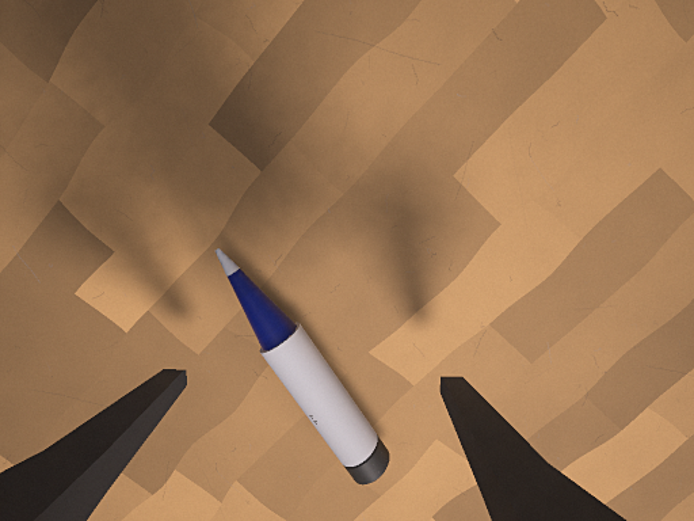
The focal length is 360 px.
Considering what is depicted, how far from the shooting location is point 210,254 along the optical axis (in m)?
0.136

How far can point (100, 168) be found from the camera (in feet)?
0.423

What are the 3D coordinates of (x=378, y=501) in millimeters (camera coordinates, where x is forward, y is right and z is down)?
(160, 14, 106)

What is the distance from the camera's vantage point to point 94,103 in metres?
0.124

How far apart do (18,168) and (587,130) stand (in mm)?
201

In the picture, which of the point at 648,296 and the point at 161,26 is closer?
the point at 161,26

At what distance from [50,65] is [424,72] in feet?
0.411

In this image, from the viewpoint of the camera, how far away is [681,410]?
150 mm

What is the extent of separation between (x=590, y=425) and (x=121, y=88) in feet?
0.724

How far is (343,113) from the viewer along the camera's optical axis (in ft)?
0.409

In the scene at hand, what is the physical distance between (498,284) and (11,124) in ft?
0.600

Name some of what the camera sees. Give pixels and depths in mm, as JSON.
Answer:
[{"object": "marker", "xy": [309, 380], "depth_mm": 128}]

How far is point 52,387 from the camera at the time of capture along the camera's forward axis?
5.82 inches

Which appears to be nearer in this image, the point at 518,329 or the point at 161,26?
the point at 161,26

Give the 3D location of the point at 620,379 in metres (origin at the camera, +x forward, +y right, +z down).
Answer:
(0.147, 0.111, 0.048)

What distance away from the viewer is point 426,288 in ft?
0.455

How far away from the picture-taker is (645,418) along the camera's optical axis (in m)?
0.151
